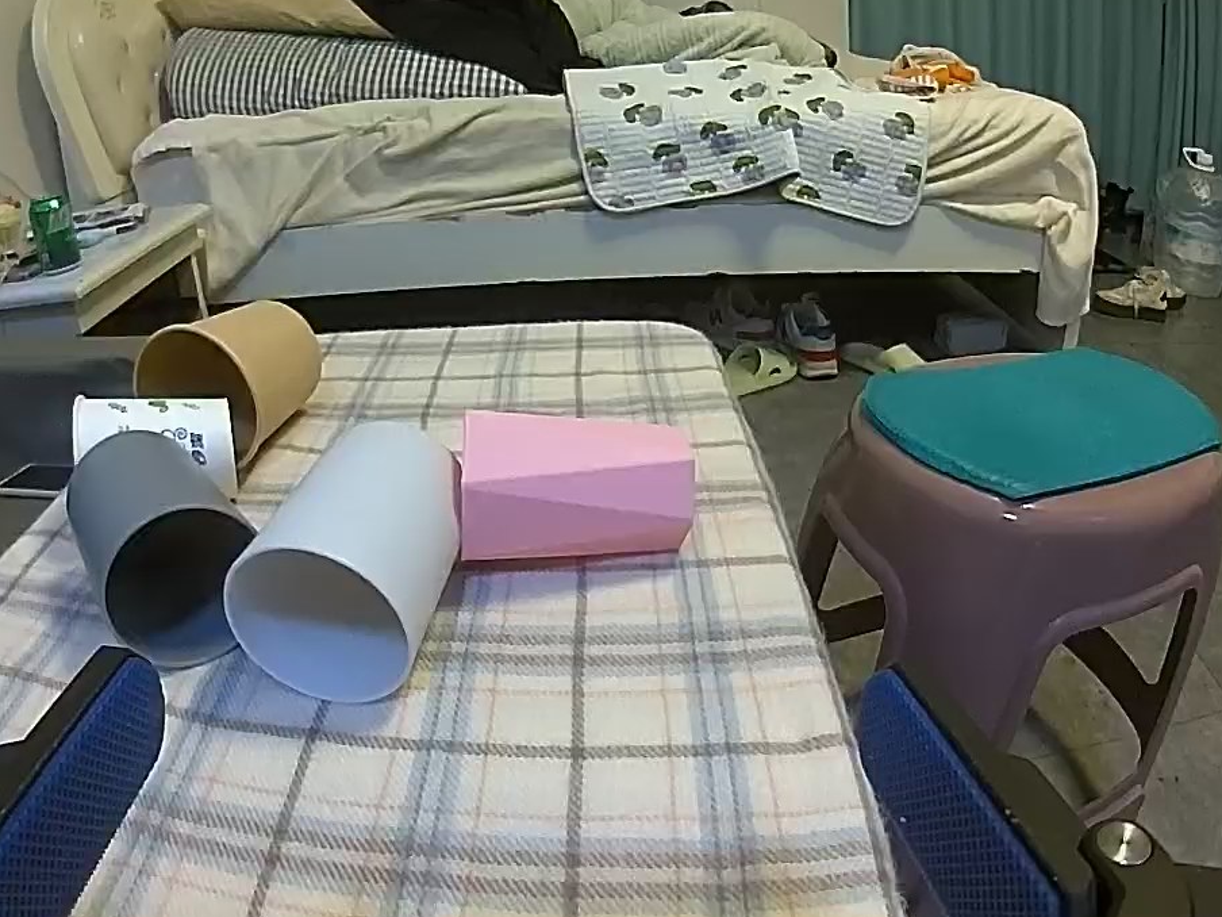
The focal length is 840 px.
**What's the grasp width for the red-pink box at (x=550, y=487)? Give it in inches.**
about 2.2 inches

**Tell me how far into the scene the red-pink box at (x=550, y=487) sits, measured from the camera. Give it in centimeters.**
about 33.0 centimeters

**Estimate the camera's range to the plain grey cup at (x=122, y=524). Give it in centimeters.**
about 28.6 centimeters

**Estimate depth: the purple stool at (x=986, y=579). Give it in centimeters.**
about 45.3 centimeters

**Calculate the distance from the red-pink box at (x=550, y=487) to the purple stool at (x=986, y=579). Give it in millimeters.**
about 314 millimeters

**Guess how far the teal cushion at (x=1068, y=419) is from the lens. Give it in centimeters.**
about 51.3 centimeters

